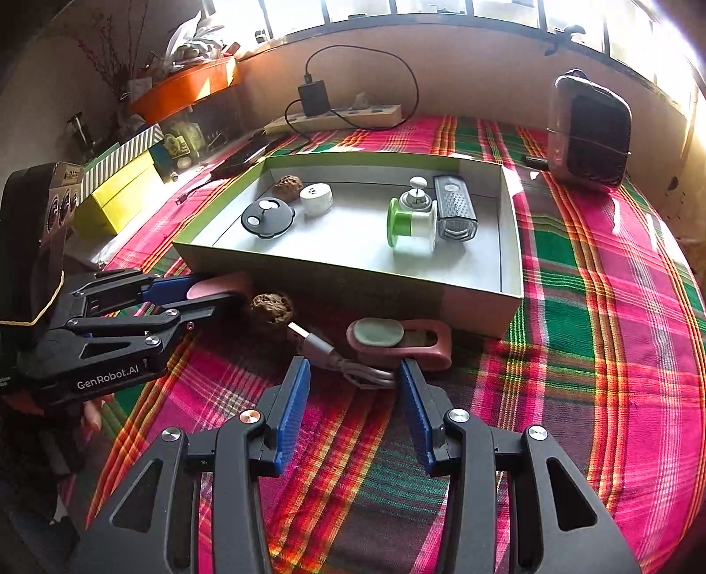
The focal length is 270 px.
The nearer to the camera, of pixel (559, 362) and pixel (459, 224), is pixel (559, 362).
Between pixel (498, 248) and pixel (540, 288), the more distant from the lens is pixel (498, 248).
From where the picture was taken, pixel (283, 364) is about 14.3 centimetres away.
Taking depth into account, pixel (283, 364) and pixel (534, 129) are 56.3 centimetres apart.
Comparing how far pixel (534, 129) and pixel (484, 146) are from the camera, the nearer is pixel (484, 146).
